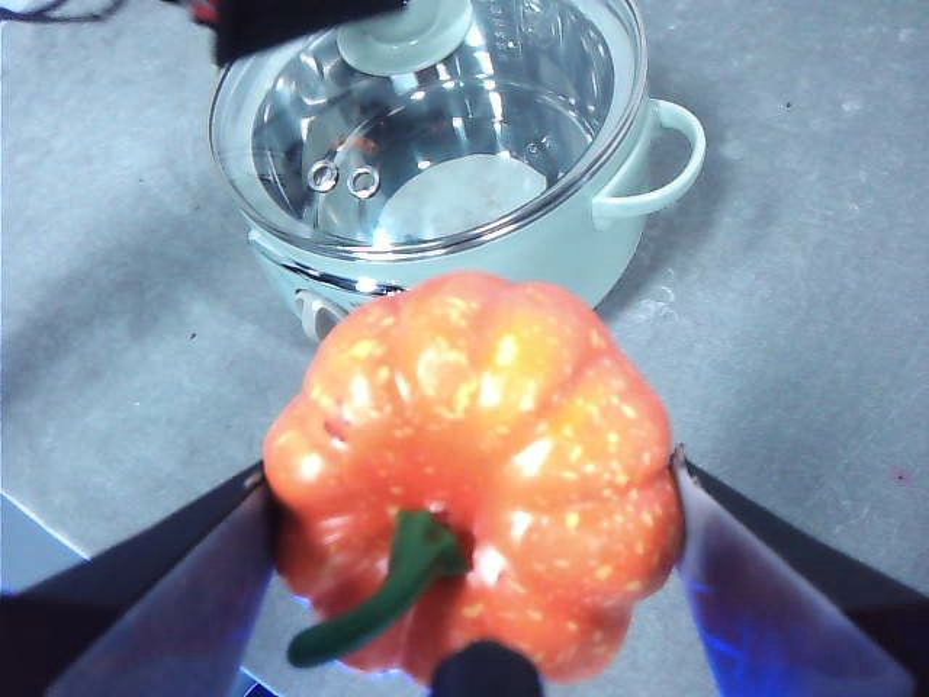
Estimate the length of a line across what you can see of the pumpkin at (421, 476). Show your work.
Real span ≈ 6.5 cm
Edges: (267, 476), (671, 476)
Span in the image = 671 - 267 = 404 px
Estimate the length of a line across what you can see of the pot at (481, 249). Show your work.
Real span ≈ 25.0 cm
Edges: (232, 185), (701, 127)
Span in the image = √((701 - 232)² + (185 - 127)²) = 473 px
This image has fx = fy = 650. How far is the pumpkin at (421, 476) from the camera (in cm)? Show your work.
Distance from the camera = focal length × real span / span in the image = 650 × 6.5 / 404 = 10.5 cm
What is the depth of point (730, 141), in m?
0.477
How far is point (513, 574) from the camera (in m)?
0.098
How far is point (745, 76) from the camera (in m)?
0.504
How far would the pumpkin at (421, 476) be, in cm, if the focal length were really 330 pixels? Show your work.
Distance from the camera = focal length × real span / span in the image = 330 × 6.5 / 404 = 5.3 cm
